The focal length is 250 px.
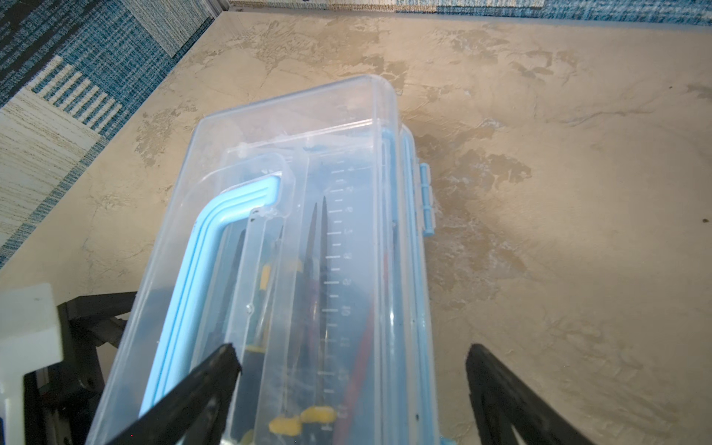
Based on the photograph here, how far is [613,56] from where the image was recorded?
0.806 feet

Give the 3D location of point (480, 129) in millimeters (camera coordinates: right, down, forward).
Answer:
(130, -85, 254)

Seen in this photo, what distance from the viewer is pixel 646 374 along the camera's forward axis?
156mm

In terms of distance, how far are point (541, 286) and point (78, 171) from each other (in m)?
0.755

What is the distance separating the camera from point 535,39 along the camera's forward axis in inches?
11.03

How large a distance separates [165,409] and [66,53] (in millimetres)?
650

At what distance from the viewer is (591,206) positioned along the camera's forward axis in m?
0.200

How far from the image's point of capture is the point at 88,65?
0.452 m

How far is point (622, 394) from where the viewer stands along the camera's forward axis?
156mm

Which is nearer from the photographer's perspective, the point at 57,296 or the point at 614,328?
the point at 614,328

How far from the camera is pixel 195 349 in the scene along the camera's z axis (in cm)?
12.4

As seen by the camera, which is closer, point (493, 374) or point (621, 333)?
point (493, 374)

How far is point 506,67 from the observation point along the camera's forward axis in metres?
0.275

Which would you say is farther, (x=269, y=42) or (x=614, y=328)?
(x=269, y=42)

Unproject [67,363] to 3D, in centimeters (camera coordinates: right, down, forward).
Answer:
(-18.9, 9.0, 16.6)

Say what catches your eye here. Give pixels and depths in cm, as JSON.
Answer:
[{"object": "handle", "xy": [216, 239], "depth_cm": 13.8}]

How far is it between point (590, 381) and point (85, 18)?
2.603 ft

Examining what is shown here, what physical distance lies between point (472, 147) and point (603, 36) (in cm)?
17.8
